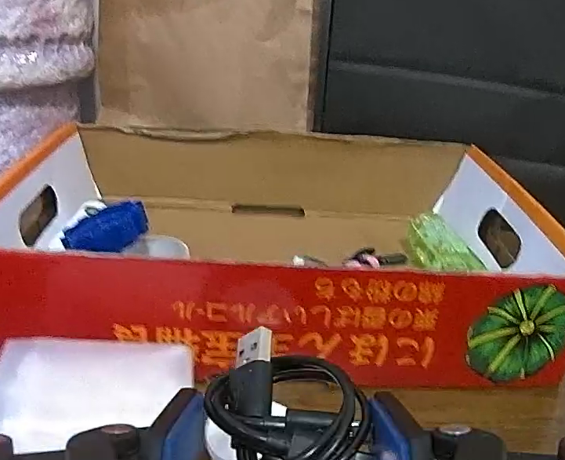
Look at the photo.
> From the camera, how far is the spot at pixel (x=103, y=239)? I need it in mm. Roughly is fine.
Around 323 mm.
> Depth comparison between the spot at pixel (x=181, y=342) and the spot at pixel (x=100, y=175): which is farther?
The spot at pixel (x=100, y=175).
> From the camera's point of view, is the spot at pixel (x=555, y=316) or the spot at pixel (x=545, y=149) farther away?
The spot at pixel (x=545, y=149).
> Distance between the spot at pixel (x=181, y=342) and the spot at pixel (x=128, y=52) please
I need it in mm. Roughly is fine.
Around 349 mm.
> Tell me the distance between the camera and the spot at pixel (x=188, y=318). I need it in mm. Roughly is fine.
Around 260 mm.
> How far is the spot at pixel (x=128, y=52) from where the picture was taken? I need it in mm. Roughly is fine.
Around 520 mm.
